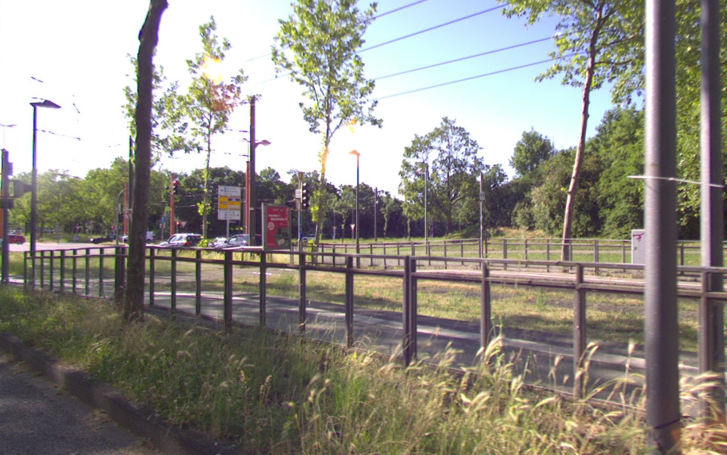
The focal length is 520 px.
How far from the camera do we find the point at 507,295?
12212 mm

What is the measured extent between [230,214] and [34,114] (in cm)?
3995

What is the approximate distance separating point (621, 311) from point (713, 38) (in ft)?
25.4

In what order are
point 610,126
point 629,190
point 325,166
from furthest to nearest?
point 610,126 → point 629,190 → point 325,166

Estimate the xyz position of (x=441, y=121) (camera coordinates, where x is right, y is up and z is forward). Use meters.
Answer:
(7.69, 10.11, 50.63)

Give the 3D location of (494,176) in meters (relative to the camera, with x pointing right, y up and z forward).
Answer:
(11.81, 4.43, 45.87)

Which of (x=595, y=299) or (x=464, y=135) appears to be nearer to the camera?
(x=595, y=299)

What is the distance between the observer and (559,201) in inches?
1540

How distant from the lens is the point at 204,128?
3062 centimetres

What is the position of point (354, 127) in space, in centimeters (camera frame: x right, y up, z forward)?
(-40, 474, 2548)

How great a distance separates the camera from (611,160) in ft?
133

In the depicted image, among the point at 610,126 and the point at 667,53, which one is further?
the point at 610,126

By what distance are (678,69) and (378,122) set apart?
22.9 meters

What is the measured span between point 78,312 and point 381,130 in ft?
59.6

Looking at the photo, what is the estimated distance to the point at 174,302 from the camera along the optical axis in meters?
9.15

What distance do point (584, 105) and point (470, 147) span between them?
1430 inches

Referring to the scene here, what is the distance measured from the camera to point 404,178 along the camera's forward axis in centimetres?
5207

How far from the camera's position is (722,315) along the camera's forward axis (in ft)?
28.6

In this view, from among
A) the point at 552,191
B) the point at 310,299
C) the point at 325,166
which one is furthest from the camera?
the point at 552,191

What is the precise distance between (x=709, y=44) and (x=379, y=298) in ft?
29.7

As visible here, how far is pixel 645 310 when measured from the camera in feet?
30.5

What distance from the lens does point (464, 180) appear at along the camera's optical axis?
49887 mm
